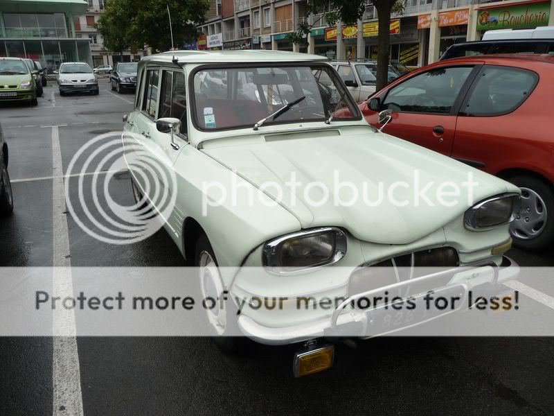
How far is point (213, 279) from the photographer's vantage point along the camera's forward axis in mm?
2744

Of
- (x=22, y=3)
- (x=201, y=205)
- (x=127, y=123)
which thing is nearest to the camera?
(x=201, y=205)

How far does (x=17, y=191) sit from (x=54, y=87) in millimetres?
29550

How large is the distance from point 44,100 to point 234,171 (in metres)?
22.1

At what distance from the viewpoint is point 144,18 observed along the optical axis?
99.9 feet

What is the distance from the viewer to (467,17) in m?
24.5

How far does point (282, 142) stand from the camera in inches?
134

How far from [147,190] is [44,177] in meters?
4.06

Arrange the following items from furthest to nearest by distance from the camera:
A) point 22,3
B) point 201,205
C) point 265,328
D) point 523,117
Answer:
point 22,3, point 523,117, point 201,205, point 265,328

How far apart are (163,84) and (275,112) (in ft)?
3.93

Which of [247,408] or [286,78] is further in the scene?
[286,78]

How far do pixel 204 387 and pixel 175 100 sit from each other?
229 centimetres

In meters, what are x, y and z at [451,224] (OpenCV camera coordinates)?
(0.97, 0.09, 2.57)

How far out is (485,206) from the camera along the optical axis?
8.70ft

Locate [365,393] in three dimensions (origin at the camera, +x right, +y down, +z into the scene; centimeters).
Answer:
(50, 104, 260)

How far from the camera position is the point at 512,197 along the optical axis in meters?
2.76

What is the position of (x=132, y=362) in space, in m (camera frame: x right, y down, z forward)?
(-0.91, 0.97, 2.90)

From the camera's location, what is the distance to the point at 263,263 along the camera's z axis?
221 cm

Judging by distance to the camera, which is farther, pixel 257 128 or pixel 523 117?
pixel 523 117

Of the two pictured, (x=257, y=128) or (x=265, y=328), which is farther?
(x=257, y=128)

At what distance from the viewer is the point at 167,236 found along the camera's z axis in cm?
491

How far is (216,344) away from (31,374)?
112 cm

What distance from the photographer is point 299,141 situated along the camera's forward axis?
343 centimetres
